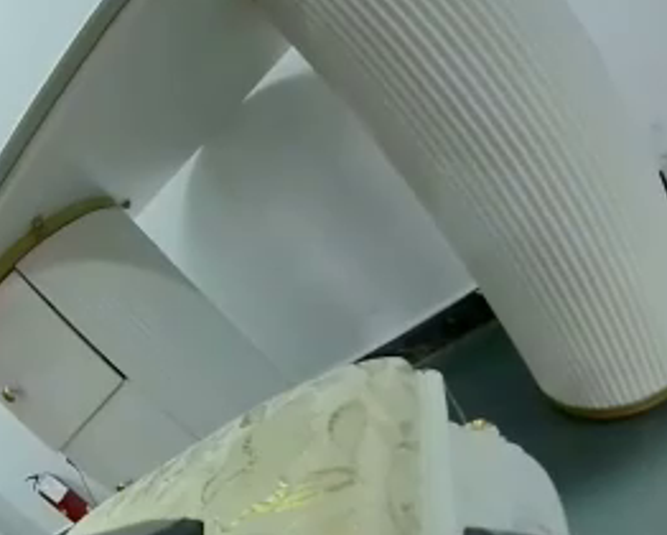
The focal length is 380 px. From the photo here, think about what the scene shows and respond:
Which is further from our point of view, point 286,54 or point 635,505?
point 286,54

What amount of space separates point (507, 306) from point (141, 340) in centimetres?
50.1

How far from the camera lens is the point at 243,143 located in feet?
2.698

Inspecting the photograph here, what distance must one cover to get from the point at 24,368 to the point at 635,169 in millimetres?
790

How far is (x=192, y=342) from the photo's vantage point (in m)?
0.567

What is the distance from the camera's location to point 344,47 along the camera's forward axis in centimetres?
36.5

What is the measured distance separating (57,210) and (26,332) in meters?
0.182

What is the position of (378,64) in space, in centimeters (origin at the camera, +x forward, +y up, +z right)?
(36.1, 19.7, 4.3)

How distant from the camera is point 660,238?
0.365 m

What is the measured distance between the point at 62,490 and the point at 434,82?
7.375 ft

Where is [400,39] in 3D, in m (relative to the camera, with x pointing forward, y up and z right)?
(0.335, 0.210, 0.062)

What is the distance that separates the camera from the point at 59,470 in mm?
1497

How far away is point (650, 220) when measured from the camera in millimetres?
358

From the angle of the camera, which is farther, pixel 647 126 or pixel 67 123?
pixel 647 126

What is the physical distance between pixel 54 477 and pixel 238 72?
2046 mm

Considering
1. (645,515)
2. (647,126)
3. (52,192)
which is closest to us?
(645,515)

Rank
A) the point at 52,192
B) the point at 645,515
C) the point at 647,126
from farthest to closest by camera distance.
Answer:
the point at 647,126 > the point at 52,192 > the point at 645,515

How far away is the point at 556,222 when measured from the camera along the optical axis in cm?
36.6

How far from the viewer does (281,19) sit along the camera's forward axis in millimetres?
388

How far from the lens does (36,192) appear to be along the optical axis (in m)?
0.412

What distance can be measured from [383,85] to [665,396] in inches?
20.71

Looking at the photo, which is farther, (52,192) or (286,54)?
(286,54)

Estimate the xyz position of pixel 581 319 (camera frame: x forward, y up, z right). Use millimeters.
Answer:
(405, -53, 290)
